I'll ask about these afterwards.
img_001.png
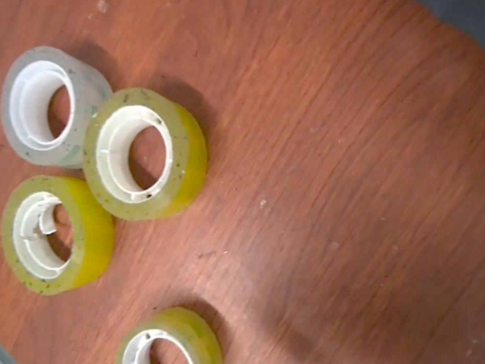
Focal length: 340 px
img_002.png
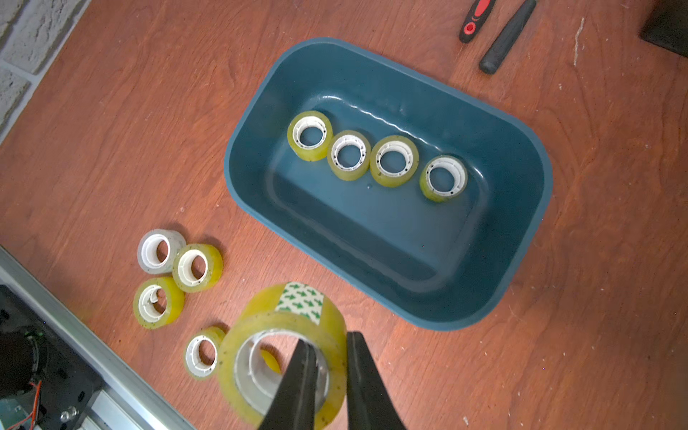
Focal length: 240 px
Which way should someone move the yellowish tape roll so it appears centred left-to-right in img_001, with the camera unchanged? right
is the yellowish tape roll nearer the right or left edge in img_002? left
